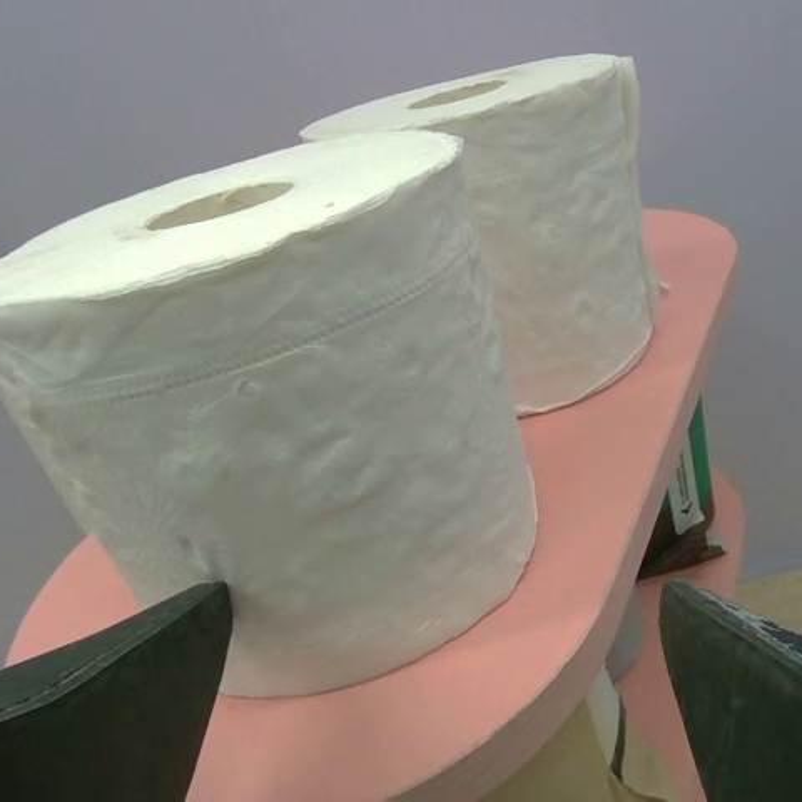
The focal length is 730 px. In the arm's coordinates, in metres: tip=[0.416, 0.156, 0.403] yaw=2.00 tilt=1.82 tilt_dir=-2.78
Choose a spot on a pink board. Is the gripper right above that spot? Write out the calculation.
Pink board: at (423, 734)
Spot straight below the gripper: (442, 589)
Error right in the image ≈ -0.010 m
Error up in the image ≈ -0.012 m
Image right, in the arm's axes = (cos(yaw), sin(yaw)) = (cos(2.00), sin(2.00)) = (-0.416, 0.909)
Image up, in the arm's axes = (-sin(yaw), cos(yaw)) = (-0.909, -0.416)
Move = error right × image right + error up × image up = -0.010 × (-0.416, 0.909) + (-0.012) × (-0.909, -0.416) = (0.015, -0.004) m
Goal = tip + move = (0.416, 0.156) + (0.015, -0.004) = (0.431, 0.152) m
Length of the move = √(0.015² + (-0.004)²) = 0.016 m
Lined up (within 0.02 m)? 0.016 < 0.02, so yes
